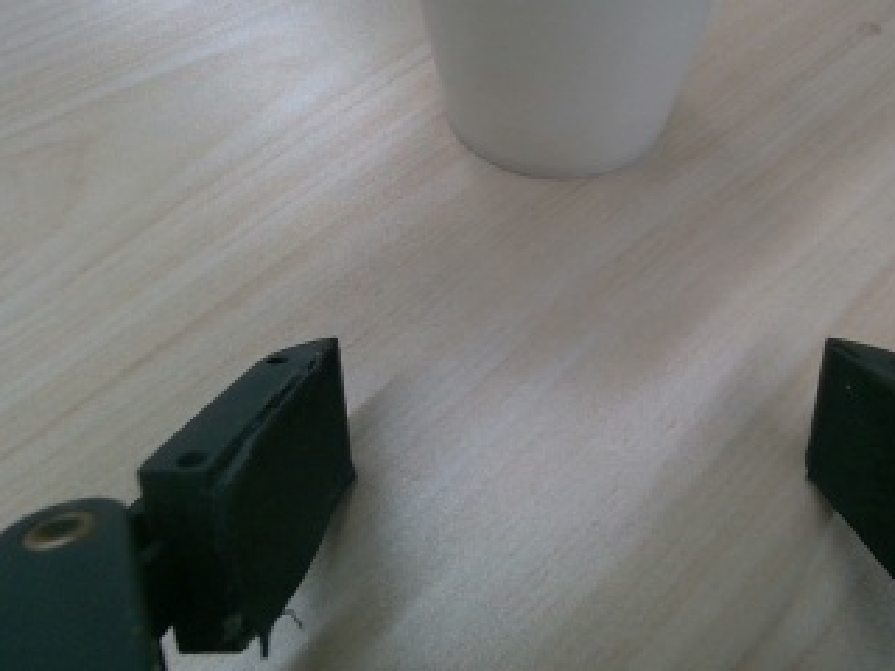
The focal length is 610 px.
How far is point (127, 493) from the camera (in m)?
0.10
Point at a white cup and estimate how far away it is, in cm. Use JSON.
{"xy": [563, 71], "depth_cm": 11.0}
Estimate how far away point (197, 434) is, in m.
0.07
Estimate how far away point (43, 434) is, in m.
0.11
